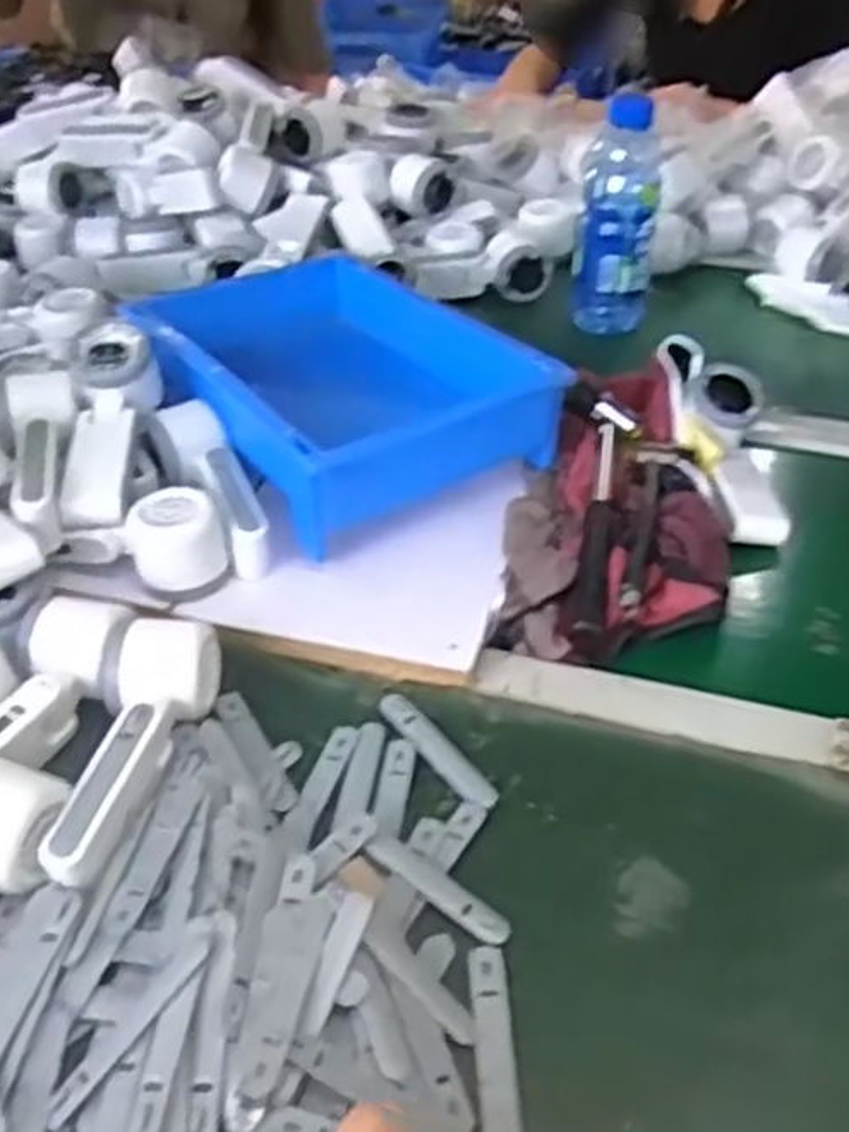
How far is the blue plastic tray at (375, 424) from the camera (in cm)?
79.7
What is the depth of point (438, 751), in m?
0.590
